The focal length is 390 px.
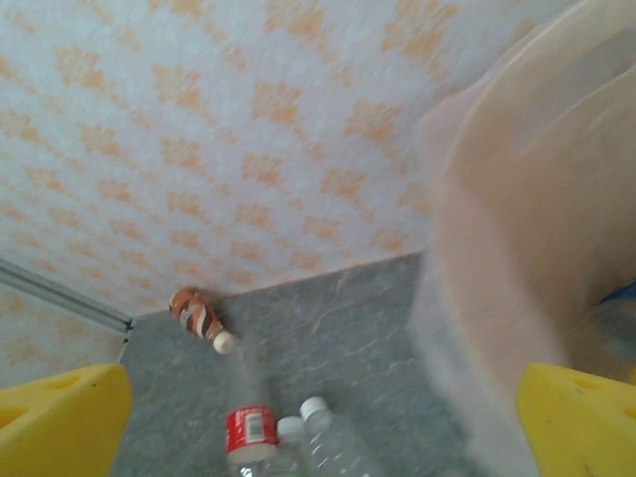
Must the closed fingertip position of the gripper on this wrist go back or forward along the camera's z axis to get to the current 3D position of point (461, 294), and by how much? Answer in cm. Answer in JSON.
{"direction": "forward", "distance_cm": 5.1}

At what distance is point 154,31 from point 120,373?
0.327 m

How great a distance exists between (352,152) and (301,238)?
180 millimetres

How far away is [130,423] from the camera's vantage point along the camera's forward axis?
68.9cm

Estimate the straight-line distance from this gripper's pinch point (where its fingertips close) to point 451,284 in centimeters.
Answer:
7.5

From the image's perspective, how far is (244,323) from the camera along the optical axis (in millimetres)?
659

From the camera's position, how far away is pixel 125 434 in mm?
681

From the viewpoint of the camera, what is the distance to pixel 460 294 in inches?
5.68

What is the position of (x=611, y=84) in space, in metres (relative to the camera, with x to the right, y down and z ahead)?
(0.168, -0.087, 0.223)

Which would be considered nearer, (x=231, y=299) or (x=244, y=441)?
(x=244, y=441)

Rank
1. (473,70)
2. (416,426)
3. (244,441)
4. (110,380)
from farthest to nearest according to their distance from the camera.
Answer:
(244,441), (416,426), (473,70), (110,380)

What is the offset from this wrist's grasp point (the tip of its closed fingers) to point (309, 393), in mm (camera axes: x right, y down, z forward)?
(-17, 174, 420)

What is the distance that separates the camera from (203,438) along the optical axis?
0.576m

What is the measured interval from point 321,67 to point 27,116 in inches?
13.34

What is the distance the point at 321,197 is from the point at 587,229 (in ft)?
0.909

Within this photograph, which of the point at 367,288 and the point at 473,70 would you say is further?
the point at 367,288

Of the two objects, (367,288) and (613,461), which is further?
(367,288)

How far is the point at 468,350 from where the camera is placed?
0.131 m

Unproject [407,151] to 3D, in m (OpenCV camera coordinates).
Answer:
(0.088, -0.086, 0.399)

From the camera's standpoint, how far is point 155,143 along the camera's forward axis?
437 millimetres

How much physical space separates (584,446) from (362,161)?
0.368 meters

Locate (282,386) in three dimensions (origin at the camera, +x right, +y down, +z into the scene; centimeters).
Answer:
(-5.5, 21.2, 54.5)

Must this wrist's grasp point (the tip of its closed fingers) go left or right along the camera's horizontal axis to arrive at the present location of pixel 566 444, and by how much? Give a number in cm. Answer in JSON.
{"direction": "right", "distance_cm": 4.8}

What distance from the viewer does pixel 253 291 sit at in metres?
0.691

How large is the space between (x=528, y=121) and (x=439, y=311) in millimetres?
139

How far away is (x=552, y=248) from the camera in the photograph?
0.915 ft

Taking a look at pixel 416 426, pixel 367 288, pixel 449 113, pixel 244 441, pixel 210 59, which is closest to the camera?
pixel 449 113
